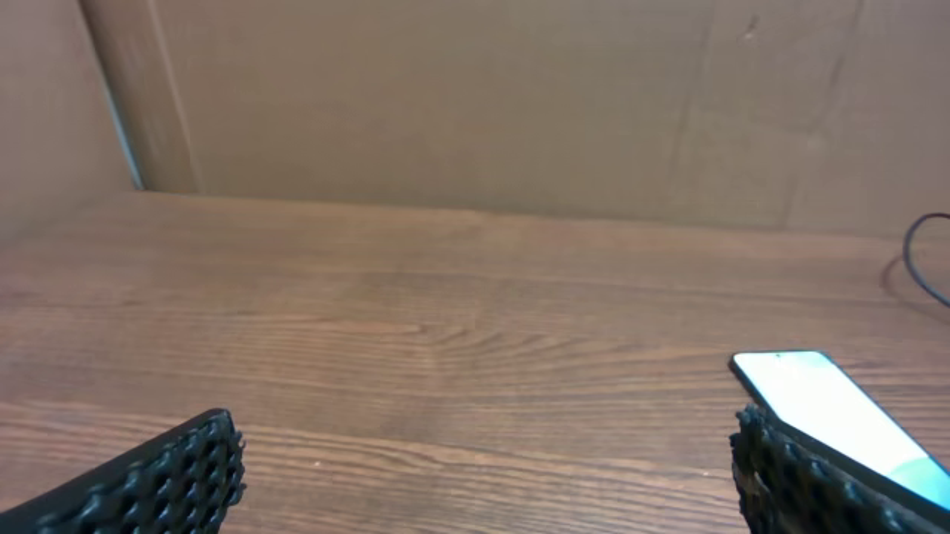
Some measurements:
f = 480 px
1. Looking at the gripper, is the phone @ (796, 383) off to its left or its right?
right
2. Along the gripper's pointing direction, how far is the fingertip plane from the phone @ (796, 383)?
around 20.2 centimetres
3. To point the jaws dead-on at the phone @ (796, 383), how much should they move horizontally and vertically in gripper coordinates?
23.0 centimetres to the right, then 15.4 centimetres down
